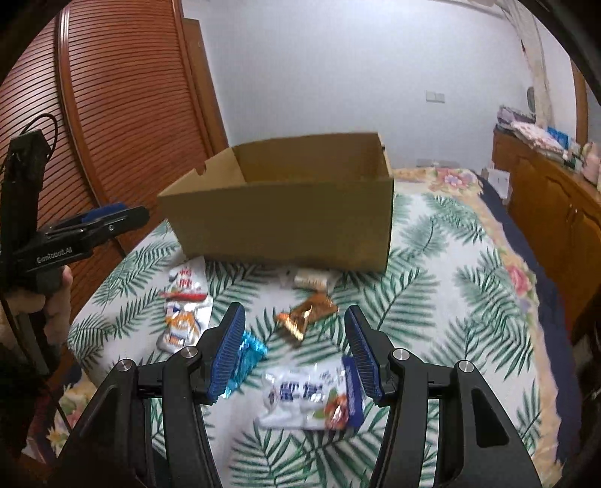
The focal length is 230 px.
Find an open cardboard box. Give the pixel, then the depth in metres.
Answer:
(285, 222), 0.255 metres

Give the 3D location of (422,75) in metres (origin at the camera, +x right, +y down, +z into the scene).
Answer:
(1.033, -1.401, 1.251)

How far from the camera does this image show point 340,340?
210 millimetres

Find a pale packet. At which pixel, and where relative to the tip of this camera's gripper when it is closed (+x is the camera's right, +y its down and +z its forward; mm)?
(313, 280), offset (21, -1, 134)

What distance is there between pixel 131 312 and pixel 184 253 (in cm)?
14.4

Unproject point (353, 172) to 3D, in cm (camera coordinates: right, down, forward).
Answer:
(11.5, -14.9, 42.3)

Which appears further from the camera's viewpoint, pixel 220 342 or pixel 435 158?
pixel 435 158

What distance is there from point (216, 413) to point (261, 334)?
0.098 meters

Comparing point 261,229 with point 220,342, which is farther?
point 261,229

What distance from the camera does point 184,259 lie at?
0.366 m

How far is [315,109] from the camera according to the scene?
1742 mm

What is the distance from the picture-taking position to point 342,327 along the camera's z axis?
0.730 feet

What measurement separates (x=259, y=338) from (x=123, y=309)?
0.246m

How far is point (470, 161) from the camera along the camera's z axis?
1546 millimetres

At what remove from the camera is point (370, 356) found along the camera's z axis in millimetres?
80

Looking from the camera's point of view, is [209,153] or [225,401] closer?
[225,401]

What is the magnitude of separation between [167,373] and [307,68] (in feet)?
6.995

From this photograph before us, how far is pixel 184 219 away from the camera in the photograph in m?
0.298

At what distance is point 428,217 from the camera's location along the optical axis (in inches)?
13.54

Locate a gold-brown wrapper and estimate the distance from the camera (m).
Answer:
(306, 315), 0.221 m

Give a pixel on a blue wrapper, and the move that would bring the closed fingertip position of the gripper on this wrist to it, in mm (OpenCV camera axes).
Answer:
(244, 356), offset (-48, 64, 67)
